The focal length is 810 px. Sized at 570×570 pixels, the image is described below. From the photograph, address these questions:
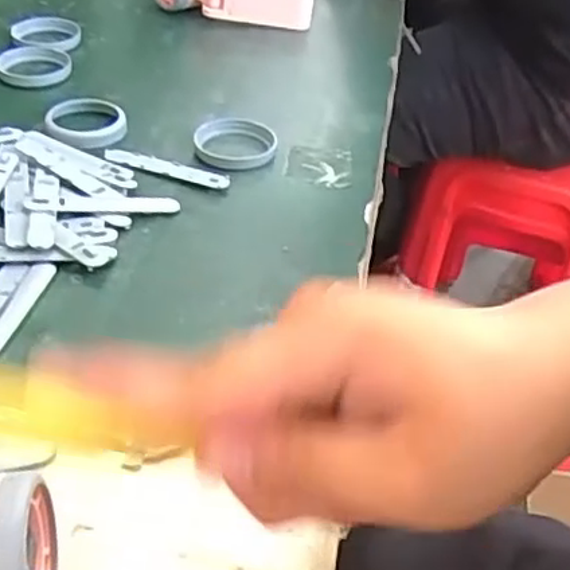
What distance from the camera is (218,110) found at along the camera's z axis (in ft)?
2.087

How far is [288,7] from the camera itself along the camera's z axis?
0.755 meters

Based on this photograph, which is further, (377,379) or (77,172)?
(77,172)

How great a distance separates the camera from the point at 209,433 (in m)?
0.238

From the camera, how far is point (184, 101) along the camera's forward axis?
0.646 m

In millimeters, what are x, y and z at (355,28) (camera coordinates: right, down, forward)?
(68, -248, 772)

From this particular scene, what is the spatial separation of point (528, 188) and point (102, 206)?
2.417ft

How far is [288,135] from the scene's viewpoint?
60.4 cm

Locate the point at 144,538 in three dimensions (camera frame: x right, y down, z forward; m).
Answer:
(-0.057, 0.102, 0.336)

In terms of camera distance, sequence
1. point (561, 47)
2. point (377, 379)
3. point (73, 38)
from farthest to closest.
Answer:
point (561, 47), point (73, 38), point (377, 379)

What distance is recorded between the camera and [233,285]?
0.470 m

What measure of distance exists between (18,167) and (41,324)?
5.69 inches

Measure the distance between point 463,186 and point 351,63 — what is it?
1.506 ft

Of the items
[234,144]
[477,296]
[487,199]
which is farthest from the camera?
[477,296]

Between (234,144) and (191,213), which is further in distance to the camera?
(234,144)

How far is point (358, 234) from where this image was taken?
20.27 inches

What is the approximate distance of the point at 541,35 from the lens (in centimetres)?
97.3

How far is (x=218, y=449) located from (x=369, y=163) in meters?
0.386

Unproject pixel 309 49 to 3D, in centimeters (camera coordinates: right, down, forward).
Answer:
(2.3, -21.8, 73.8)

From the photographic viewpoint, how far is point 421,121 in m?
0.990

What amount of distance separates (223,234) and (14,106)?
0.234 meters

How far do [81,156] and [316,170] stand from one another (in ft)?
0.538

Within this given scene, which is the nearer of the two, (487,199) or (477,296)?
(487,199)
